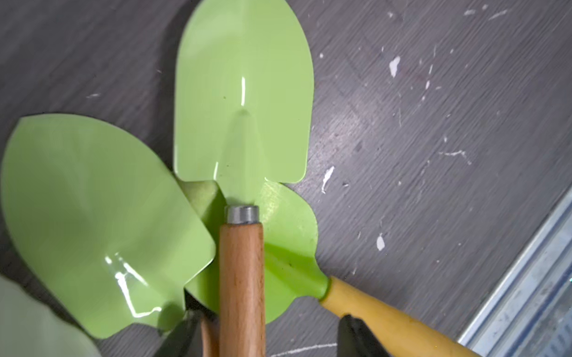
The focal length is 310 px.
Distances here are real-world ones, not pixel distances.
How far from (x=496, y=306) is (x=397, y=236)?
0.127 meters

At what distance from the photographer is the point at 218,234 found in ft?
0.483

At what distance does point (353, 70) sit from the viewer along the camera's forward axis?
0.580ft

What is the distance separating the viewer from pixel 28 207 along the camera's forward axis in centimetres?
12.4

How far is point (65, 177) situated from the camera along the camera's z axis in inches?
4.94

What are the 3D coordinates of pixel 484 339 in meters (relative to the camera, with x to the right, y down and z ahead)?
(0.162, 0.123, 0.273)

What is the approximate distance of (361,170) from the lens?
19.3cm

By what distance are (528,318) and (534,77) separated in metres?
0.192

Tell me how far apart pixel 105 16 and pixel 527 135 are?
11.28 inches

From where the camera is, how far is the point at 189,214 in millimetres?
142

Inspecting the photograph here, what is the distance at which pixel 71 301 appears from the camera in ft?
0.446

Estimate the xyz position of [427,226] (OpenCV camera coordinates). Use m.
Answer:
(0.096, 0.030, 0.224)

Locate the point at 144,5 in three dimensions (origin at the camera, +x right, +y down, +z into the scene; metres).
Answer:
(-0.063, -0.072, 0.130)

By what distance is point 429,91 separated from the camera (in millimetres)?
201

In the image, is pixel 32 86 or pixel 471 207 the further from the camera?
pixel 471 207

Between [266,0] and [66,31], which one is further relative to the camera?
[266,0]

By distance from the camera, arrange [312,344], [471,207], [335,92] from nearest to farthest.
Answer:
[335,92], [312,344], [471,207]

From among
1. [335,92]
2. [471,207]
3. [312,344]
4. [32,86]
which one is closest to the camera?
[32,86]

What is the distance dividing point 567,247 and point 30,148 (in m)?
0.396

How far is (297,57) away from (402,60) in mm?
73

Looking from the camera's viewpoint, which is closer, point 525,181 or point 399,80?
point 399,80

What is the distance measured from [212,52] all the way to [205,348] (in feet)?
0.425

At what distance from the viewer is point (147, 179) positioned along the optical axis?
0.135 meters
